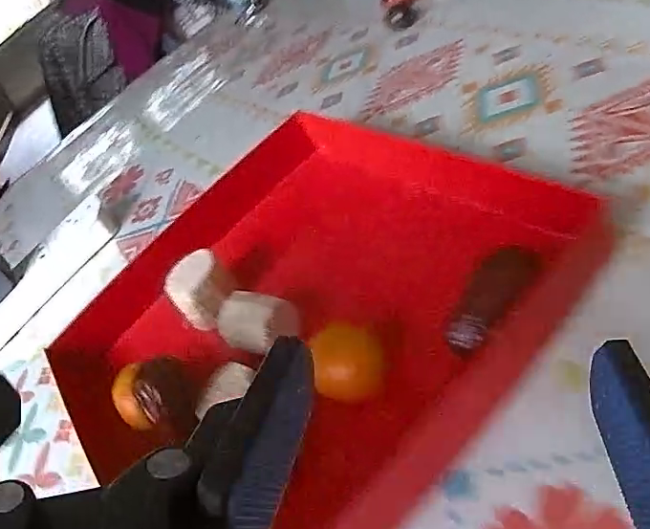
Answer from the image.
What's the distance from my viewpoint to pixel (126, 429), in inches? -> About 11.9 in.
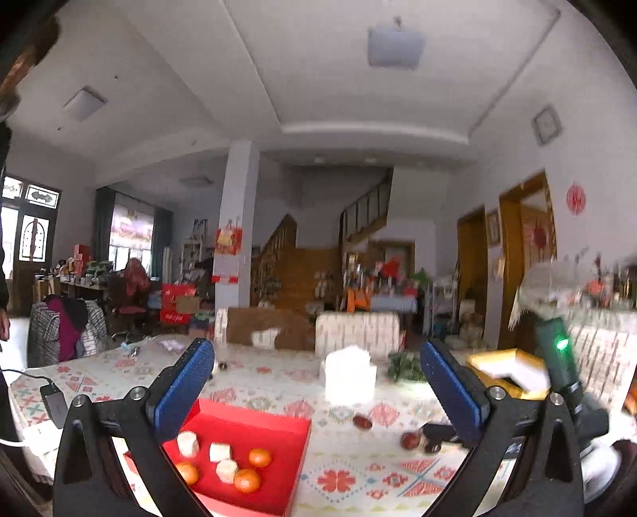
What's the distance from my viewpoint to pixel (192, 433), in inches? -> About 11.2 in.
